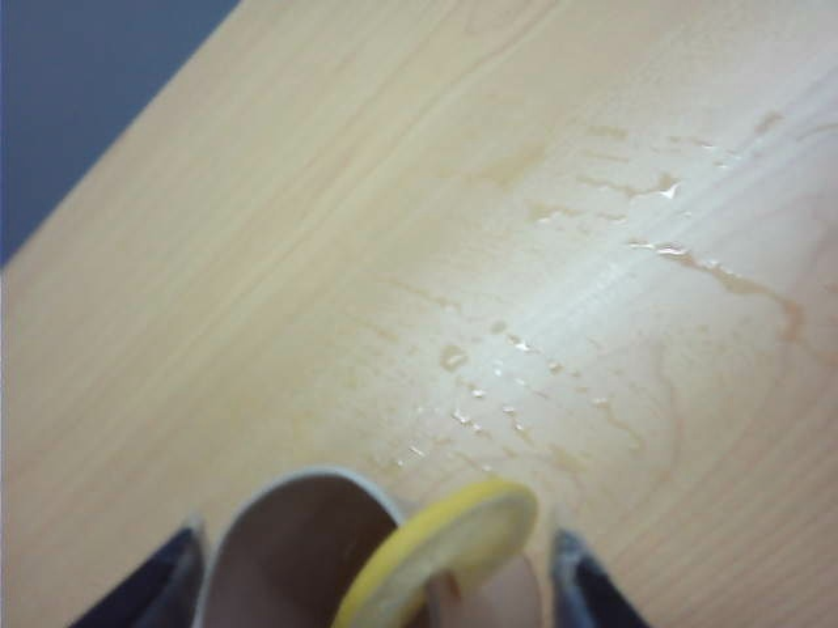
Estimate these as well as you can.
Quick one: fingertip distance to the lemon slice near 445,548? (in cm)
3.2 cm
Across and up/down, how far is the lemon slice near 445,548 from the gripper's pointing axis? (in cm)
1.2 cm right, 2.2 cm down
